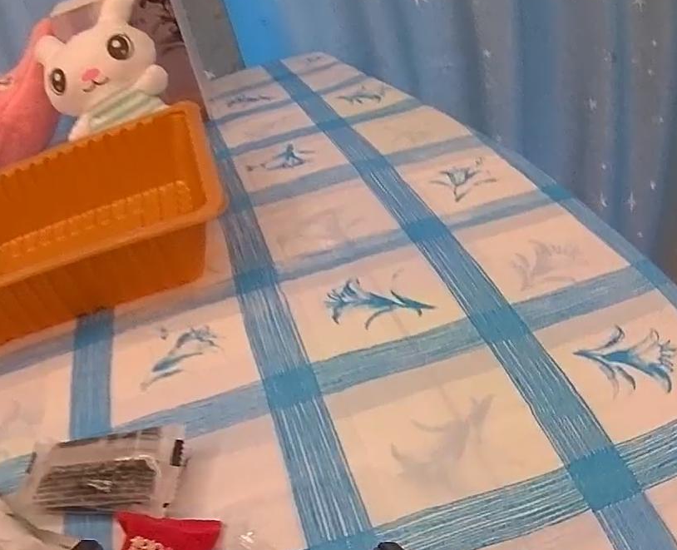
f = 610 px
Given 50cm, is the surface at x=308, y=22 nearer the camera than that? Yes or no? Answer: no
Given 30cm, is the surface at x=254, y=223 nearer the camera than that? Yes or no? Answer: no
Given 30cm, is the surface at x=38, y=27 nearer the camera than that? Yes or no? Answer: no
